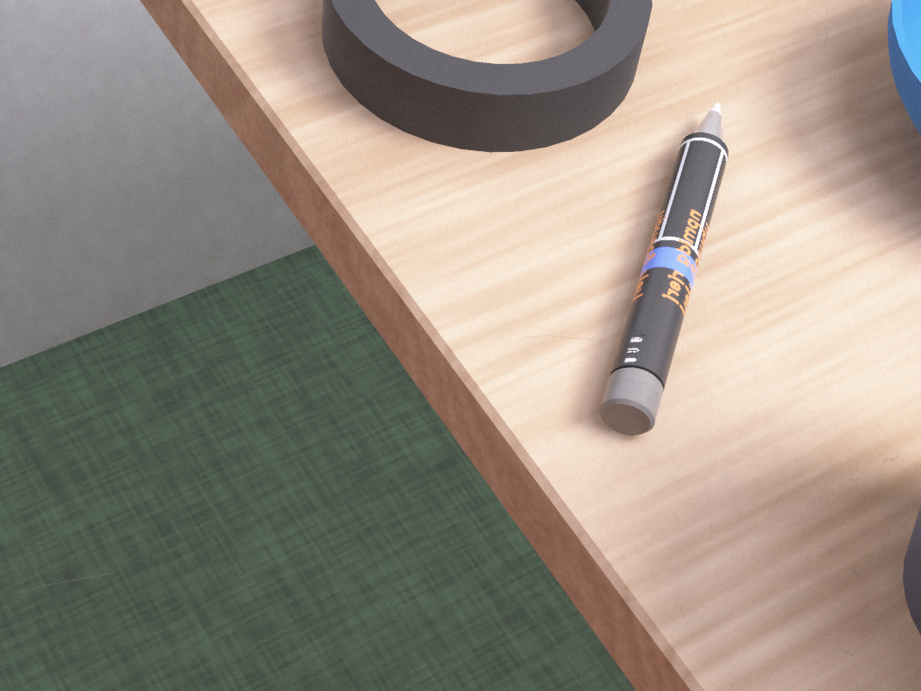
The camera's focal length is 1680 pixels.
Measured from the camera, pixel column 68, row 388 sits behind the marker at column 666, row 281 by 710mm.
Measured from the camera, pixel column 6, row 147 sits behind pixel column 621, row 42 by 517mm.
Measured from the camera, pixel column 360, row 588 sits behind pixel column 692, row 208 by 621mm.
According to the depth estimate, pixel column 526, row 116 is 498mm from the camera.
